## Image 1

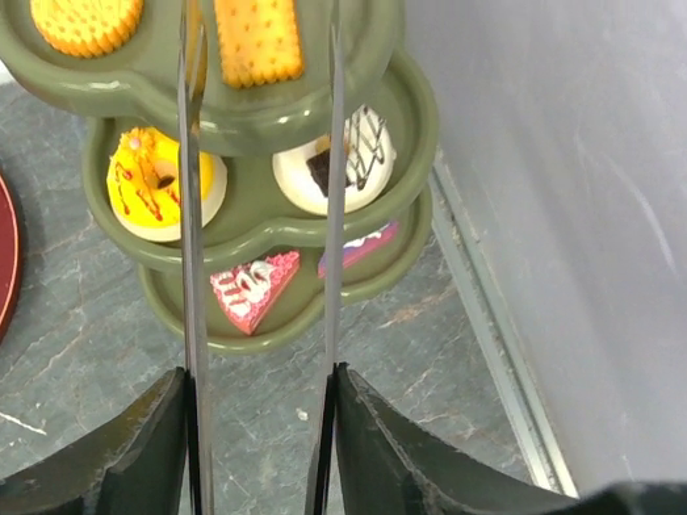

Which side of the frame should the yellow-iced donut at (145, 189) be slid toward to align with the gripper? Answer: Right
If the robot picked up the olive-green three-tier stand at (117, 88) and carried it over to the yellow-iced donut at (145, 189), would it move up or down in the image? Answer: Down
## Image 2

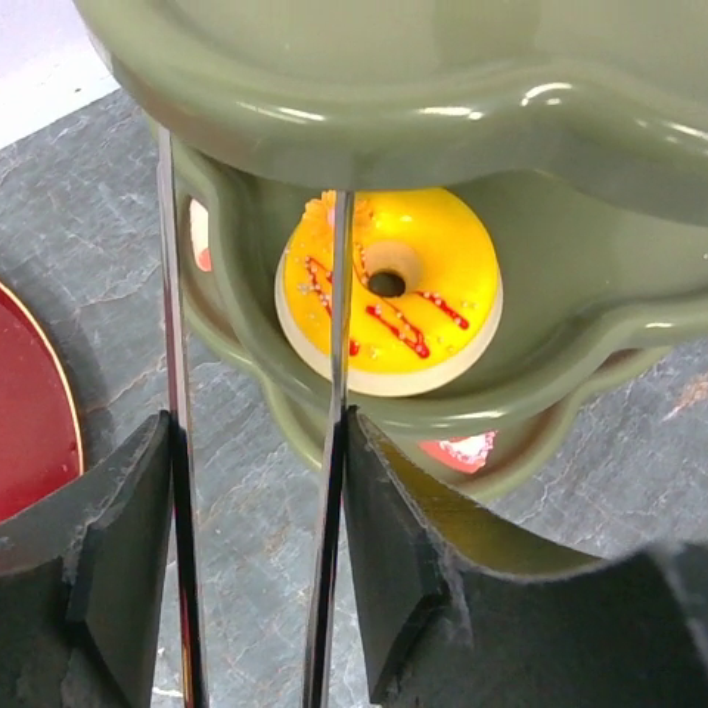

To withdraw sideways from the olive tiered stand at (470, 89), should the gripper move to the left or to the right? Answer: Left
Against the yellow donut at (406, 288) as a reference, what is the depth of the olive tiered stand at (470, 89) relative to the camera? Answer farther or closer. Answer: Closer
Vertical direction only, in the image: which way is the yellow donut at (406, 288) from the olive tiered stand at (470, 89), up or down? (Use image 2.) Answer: Down
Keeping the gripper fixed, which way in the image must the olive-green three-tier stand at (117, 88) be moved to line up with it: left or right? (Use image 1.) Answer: Right
